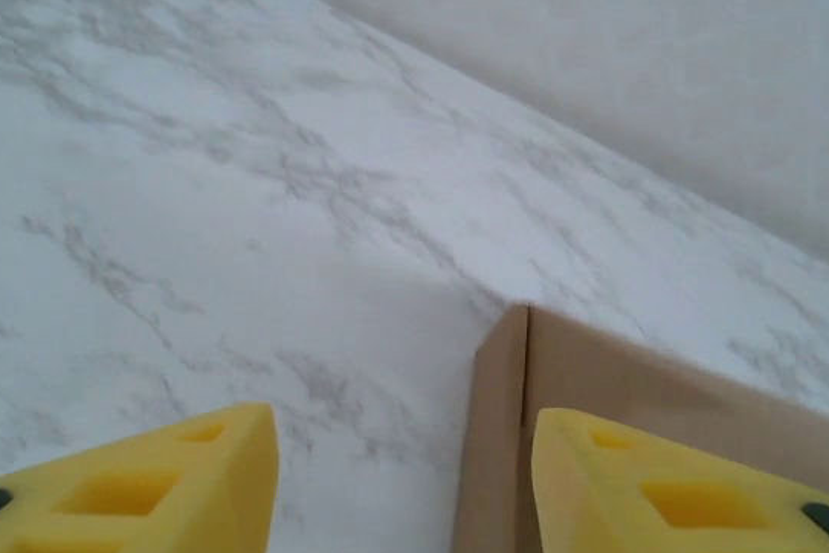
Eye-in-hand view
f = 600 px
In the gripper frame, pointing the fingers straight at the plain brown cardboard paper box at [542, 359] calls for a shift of 6 centimetres to the right and 11 centimetres down.
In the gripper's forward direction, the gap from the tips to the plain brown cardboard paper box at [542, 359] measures 15 centimetres.
